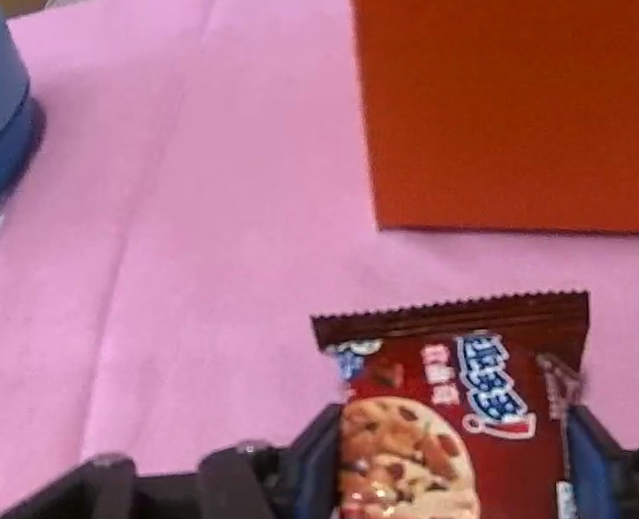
**Question:** In the actual world, the point at (x=291, y=315) is how far from the point at (x=196, y=209)?
**Answer:** roughly 0.067m

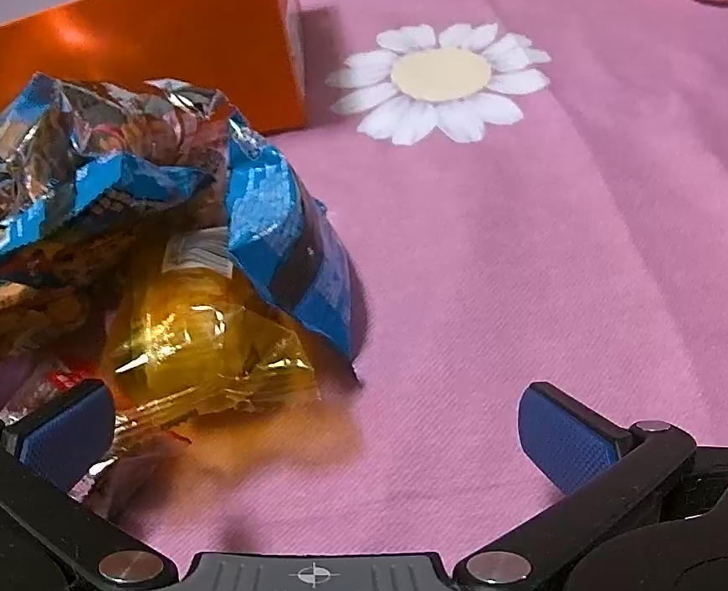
**Question:** In the actual world, the point at (x=209, y=181) is how far from the point at (x=672, y=113)?
**Answer:** roughly 0.252m

